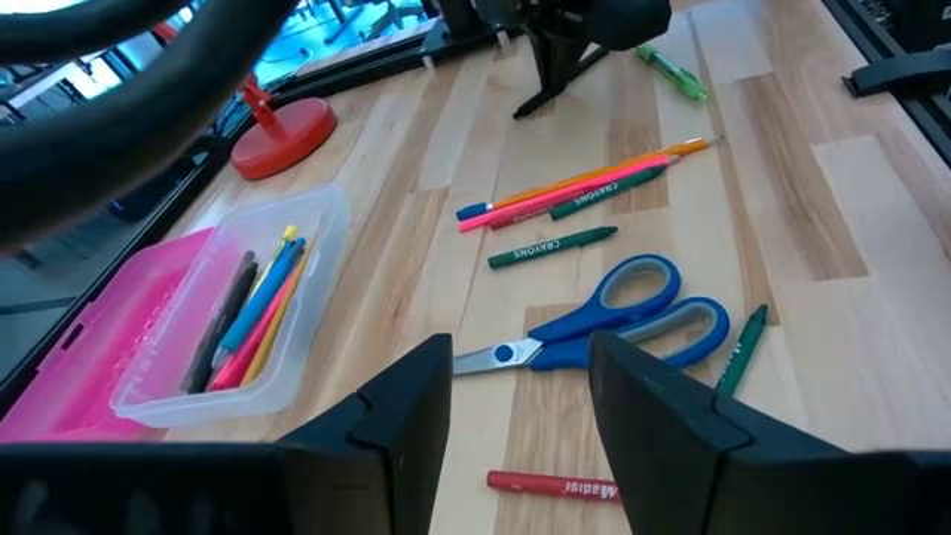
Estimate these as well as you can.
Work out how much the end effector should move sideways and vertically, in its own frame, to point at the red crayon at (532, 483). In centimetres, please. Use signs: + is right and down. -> [1.5, 11.3]
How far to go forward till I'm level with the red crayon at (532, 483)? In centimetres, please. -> 7.9
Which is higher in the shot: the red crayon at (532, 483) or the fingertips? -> the fingertips
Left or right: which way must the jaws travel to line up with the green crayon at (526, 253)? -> right
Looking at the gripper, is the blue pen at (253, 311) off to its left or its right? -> left
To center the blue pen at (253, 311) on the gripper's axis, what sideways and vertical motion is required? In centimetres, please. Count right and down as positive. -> [-18.5, 10.0]
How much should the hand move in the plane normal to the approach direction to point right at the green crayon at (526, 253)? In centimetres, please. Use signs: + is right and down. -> [2.2, 4.4]
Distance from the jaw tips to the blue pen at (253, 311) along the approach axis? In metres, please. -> 0.241
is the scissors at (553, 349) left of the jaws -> nope
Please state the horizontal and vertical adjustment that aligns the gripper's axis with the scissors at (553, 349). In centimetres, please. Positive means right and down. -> [3.0, 7.4]
